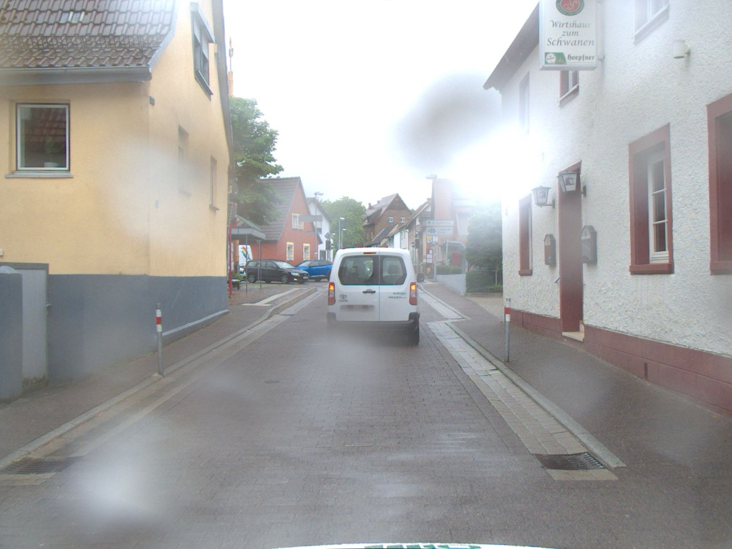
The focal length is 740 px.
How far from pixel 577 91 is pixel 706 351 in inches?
231

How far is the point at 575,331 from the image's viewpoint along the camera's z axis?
12.9 metres

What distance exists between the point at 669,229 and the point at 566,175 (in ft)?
8.35

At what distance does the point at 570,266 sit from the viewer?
12918 millimetres

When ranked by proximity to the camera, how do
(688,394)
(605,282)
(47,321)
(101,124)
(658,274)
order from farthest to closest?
(101,124)
(605,282)
(47,321)
(658,274)
(688,394)

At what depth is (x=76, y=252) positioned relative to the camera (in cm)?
1248

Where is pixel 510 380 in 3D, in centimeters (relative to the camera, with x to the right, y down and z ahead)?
(193, 135, 981)

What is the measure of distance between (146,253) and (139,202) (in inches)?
31.8

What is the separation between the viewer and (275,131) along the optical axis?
36831 mm

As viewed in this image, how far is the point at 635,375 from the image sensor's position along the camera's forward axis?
9338 mm

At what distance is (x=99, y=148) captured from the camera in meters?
12.4

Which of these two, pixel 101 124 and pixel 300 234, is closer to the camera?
pixel 101 124

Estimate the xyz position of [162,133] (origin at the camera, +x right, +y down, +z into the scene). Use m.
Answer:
(-3.61, -2.39, 13.18)

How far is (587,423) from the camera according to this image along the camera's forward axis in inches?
278

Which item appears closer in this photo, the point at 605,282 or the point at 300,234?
the point at 605,282

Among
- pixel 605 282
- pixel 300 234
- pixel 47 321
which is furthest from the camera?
pixel 300 234

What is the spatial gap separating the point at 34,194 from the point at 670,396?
1020cm

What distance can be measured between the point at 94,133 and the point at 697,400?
32.7 feet

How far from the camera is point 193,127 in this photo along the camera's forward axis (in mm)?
15640

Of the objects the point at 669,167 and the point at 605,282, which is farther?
the point at 605,282

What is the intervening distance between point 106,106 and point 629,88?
27.2ft

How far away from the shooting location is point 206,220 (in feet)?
57.0

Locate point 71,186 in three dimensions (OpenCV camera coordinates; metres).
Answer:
(-4.91, -1.39, 12.44)
